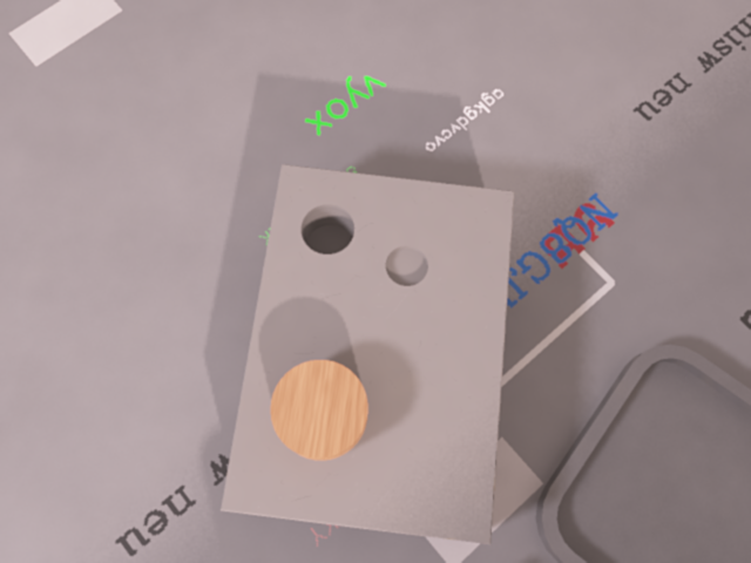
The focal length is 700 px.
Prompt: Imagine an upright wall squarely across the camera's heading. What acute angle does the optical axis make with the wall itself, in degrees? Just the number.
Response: 17

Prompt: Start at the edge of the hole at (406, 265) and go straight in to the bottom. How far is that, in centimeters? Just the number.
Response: 0.4

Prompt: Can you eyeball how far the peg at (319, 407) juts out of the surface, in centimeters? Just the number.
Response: 2.1

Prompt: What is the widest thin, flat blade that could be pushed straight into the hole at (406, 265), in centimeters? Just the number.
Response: 2.0

